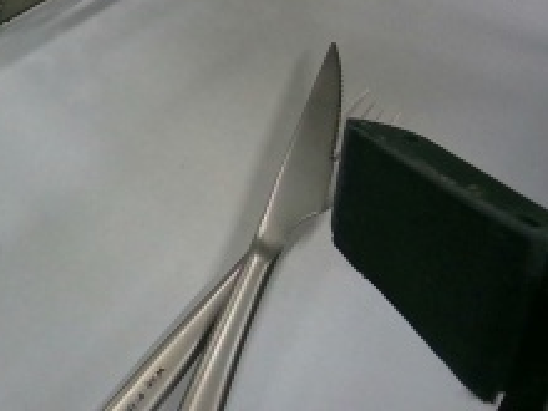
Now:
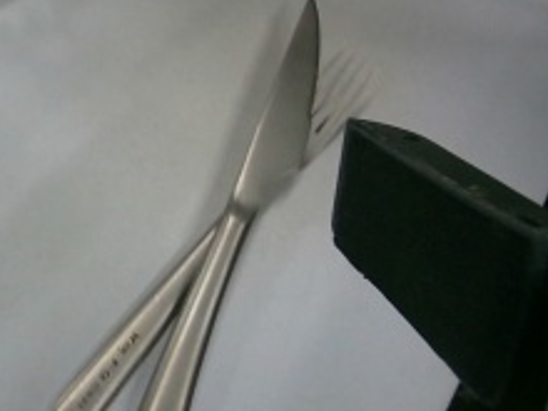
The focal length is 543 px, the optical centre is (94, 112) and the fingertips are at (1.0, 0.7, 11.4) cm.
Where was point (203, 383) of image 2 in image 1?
out of view
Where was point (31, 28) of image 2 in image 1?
[62, 69]
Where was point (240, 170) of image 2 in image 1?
[264, 210]
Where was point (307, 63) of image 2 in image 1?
[329, 107]
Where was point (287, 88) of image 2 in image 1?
[310, 131]
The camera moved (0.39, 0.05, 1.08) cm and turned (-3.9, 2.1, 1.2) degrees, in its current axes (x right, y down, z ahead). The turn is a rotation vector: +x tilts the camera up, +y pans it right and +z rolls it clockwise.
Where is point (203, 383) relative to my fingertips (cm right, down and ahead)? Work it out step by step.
Same point in image 1: out of view, so can't triangulate
Depth ~ 18.1 cm
Right of the camera = (x - centre x) * depth / focal length = (203 - 94) * 18.1 / 543 = 3.6 cm
Down from the camera = (y - centre y) * depth / focal length = (383 - 112) * 18.1 / 543 = 9.0 cm
Offset = (right, down, depth) - fingertips = (3.6, 9.0, 18.1) - (1.0, 0.7, 11.4) = (2.6, 8.3, 6.7) cm
Would closing now pinch that exact spot? no
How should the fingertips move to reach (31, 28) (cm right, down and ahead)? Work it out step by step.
Same point in image 1: (62, 69)
Lens distortion: small
With the camera's turn undone = (62, 69) rotated by (3.9, -2.1, -1.2) degrees = (40, 32)
Disparity in x = 40 - 31 = 9 px, too small to triangulate
Depth ~ 25.4 cm
Right of the camera = (x - centre x) * depth / focal length = (31 - 94) * 25.4 / 543 = -2.9 cm
Down from the camera = (y - centre y) * depth / focal length = (28 - 112) * 25.4 / 543 = -3.9 cm
Offset = (right, down, depth) - fingertips = (-2.9, -3.9, 25.4) - (1.0, 0.7, 11.4) = (-3.9, -4.6, 14.0) cm
Would closing now pinch that exact spot? no
